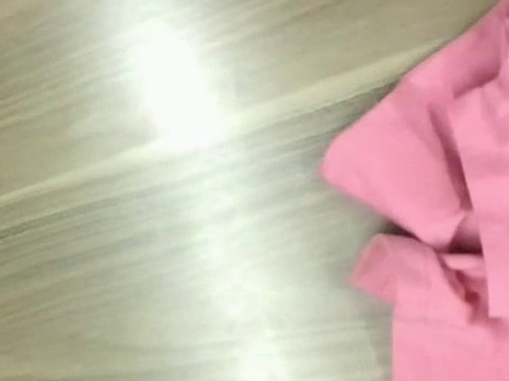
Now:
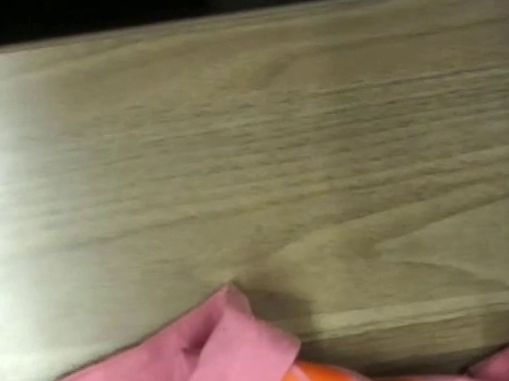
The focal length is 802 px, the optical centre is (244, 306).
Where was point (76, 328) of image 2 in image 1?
[416, 32]
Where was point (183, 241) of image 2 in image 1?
out of view
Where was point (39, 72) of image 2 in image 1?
out of view
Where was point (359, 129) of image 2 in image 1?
out of view
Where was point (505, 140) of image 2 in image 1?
out of view
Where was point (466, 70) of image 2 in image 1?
out of view
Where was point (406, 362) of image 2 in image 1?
out of view
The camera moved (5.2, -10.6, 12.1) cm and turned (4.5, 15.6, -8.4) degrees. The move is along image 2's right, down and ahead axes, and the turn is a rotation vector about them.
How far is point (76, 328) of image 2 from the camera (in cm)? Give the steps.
In image 1: (416, 32)
Lens distortion: small
Corrected for the turn = (416, 32) rotated by (-4.5, -15.6, 8.4) degrees = (226, 118)
Shift in y = 118 - 328 = -210 px
Pixels from centre = 118 - 306 = -188 px
Depth = (focal length · move down - pixels from centre · move ahead) / shift = (802 · (-10.6) - (-188) · 12.1) / (-210) = (-8501.2 - (-2274.8)) / (-210) = -6226.4 / (-210) = 29.6 cm
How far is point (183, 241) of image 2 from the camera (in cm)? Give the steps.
In image 1: out of view, so can't triangulate
Estimated depth ≈ 28.7 cm
